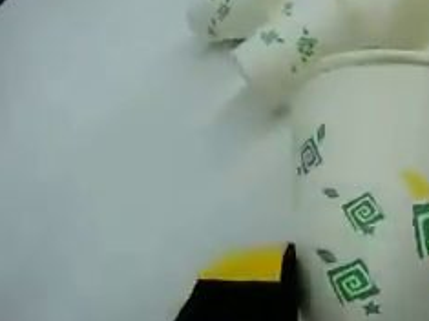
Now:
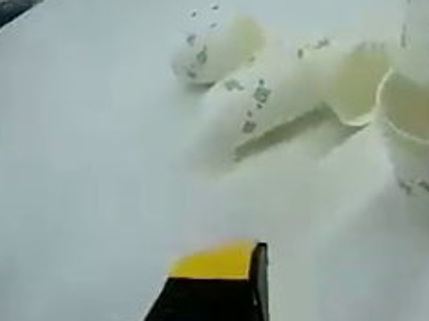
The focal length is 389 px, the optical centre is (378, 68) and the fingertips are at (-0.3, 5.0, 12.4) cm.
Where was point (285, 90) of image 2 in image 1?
[332, 38]
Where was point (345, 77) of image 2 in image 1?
[401, 18]
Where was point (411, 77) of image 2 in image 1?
out of view
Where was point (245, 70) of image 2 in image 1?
[282, 19]
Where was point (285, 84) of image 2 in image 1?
[332, 32]
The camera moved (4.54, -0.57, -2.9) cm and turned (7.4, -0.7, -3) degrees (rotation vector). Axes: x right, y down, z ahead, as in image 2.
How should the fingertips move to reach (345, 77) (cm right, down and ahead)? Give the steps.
Same point in image 1: (401, 18)
Lens distortion: small
Without the rotation = (401, 18) rotated by (-7.4, 0.7, 3) degrees = (407, 70)
Parallax in x = 407 - 345 = 62 px
Pixels from centre = 407 - 378 = 29 px
Depth = (focal length · move right - pixels from centre · move ahead) / parallax = (389 · 4.54 - 29 · (-2.9)) / 62 = (1766.06 - (-84.1)) / 62 = 1850.16 / 62 = 29.8 cm
Right of the camera = (x - centre x) · depth / focal length = (345 - 378) · 29.8 / 389 = -2.5 cm
Down from the camera = (y - centre y) · depth / focal length = (77 - 68) · 29.8 / 389 = 0.7 cm
From the fingertips = (right, down, depth) - fingertips = (-2.5, 0.7, 29.8) - (-0.3, 5.0, 12.4) = (-2.2, -4.3, 17.4) cm
Would the fingertips close on that exact spot? no
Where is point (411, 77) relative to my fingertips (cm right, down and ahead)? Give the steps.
Same point in image 1: out of view, so can't triangulate
Estimated depth ≈ 19.0 cm
Right of the camera = (x - centre x) · depth / focal length = (411 - 378) · 19.0 / 389 = 1.6 cm
Down from the camera = (y - centre y) · depth / focal length = (77 - 68) · 19.0 / 389 = 0.4 cm
From the fingertips = (right, down, depth) - fingertips = (1.6, 0.4, 19.0) - (-0.3, 5.0, 12.4) = (1.9, -4.6, 6.6) cm
Would the fingertips close on that exact spot? no
